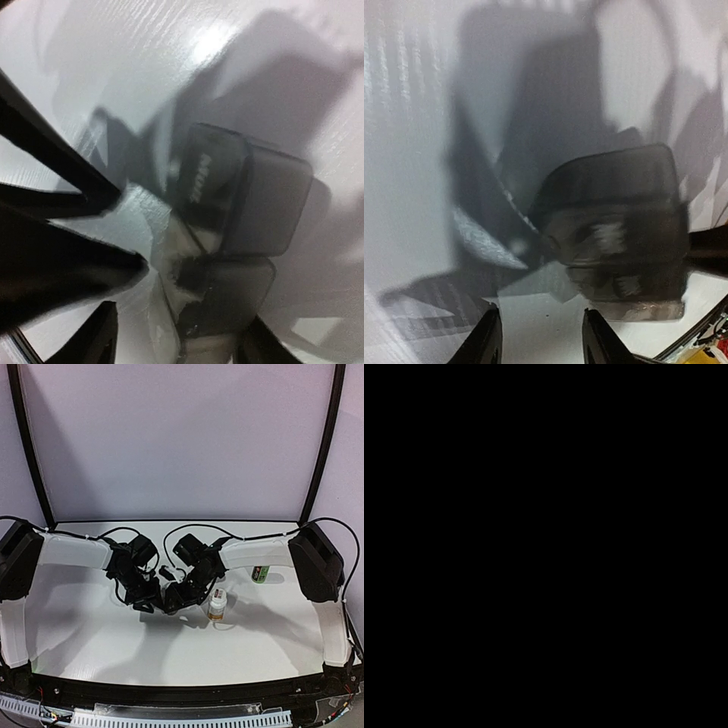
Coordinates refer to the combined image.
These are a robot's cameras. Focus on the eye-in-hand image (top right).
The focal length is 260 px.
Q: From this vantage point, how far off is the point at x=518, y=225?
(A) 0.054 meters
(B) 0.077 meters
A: (B) 0.077 meters
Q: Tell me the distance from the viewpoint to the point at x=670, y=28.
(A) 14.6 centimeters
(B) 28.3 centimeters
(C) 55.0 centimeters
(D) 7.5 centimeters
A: (D) 7.5 centimeters
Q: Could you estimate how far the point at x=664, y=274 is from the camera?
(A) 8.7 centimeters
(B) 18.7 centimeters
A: (A) 8.7 centimeters
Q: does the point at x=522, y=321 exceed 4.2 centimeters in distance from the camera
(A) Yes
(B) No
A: (A) Yes
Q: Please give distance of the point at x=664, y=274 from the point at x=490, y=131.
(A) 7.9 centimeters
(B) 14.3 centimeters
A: (A) 7.9 centimeters
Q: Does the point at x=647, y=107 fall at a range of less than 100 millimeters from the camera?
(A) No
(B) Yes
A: (B) Yes
